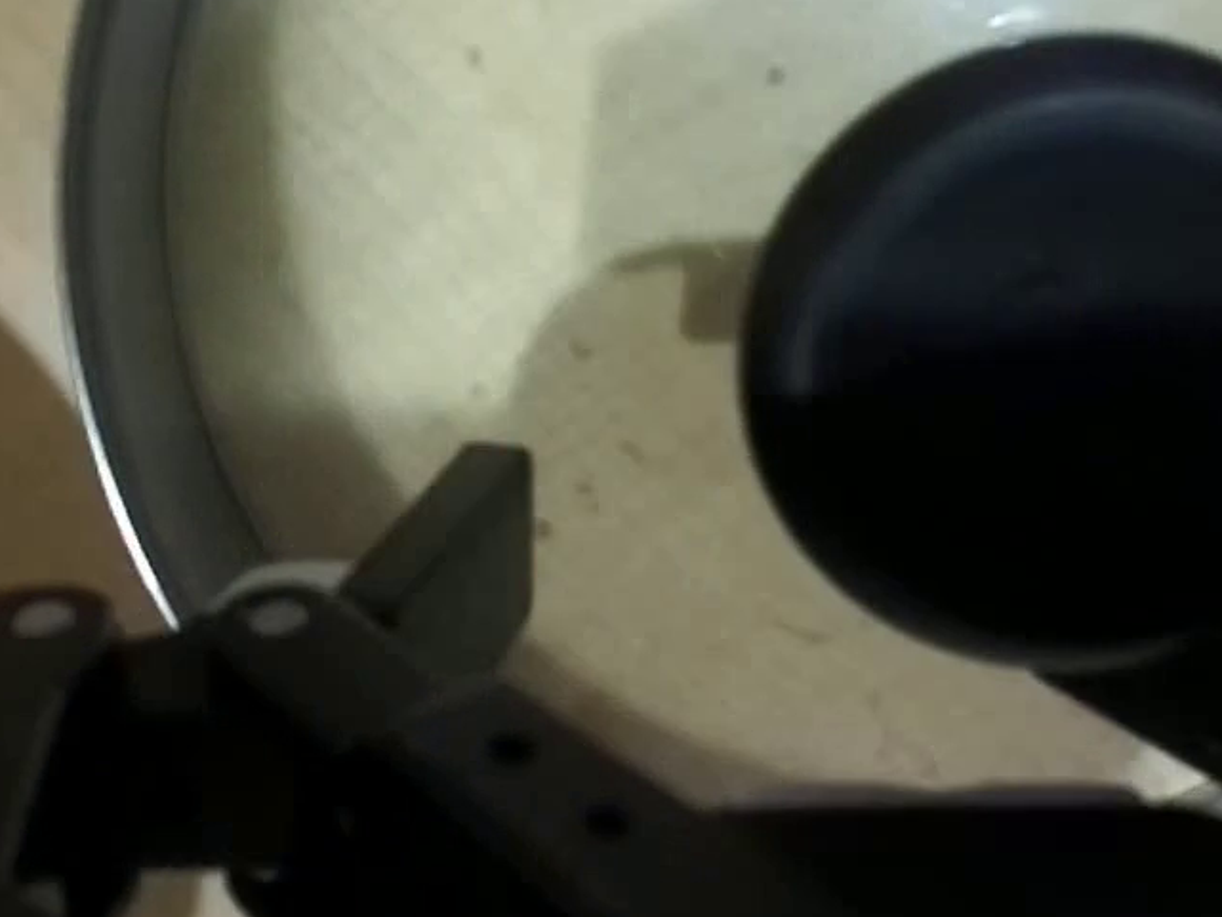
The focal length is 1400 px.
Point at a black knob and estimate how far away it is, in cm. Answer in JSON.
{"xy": [1079, 304], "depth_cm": 12.0}
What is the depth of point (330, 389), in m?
0.209
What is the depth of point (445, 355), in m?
0.207
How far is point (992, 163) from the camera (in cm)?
11.8
